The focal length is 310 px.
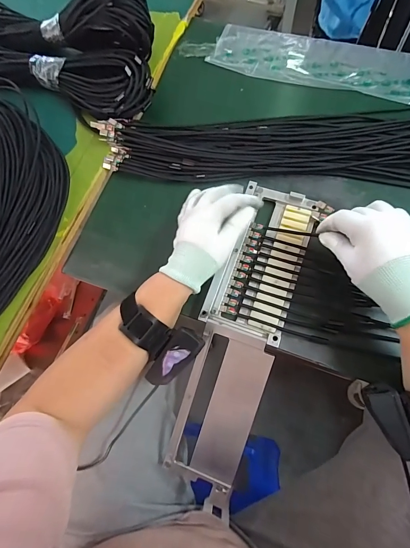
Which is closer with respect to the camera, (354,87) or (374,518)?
(374,518)

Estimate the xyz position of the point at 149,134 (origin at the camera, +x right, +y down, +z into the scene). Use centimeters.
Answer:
(-8.3, -20.7, 46.9)

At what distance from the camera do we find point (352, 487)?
36.9cm

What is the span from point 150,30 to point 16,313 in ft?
1.480

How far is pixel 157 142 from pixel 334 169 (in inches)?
10.14

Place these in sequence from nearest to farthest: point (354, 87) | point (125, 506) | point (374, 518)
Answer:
point (374, 518) < point (125, 506) < point (354, 87)

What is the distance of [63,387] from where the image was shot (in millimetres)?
328

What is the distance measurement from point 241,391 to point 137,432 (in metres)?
0.150

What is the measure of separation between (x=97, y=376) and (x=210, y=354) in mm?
130

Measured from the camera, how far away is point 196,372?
38.6 centimetres

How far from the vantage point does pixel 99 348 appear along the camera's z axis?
13.15 inches

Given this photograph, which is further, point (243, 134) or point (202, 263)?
point (243, 134)

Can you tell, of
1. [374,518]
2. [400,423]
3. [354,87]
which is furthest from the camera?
[354,87]

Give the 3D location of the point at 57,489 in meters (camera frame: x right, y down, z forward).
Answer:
(-0.126, 0.183, 0.268)

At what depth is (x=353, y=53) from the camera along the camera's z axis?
49.8 cm

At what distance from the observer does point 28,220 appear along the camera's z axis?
424mm

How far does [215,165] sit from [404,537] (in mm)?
482

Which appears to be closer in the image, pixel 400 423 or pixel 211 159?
pixel 400 423

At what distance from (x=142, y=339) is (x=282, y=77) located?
44.8 centimetres

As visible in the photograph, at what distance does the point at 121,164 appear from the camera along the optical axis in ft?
1.506

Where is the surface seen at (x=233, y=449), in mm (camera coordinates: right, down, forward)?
(34, 213, 381)

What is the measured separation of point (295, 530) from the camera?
0.388 meters

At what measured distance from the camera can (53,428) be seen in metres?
0.303
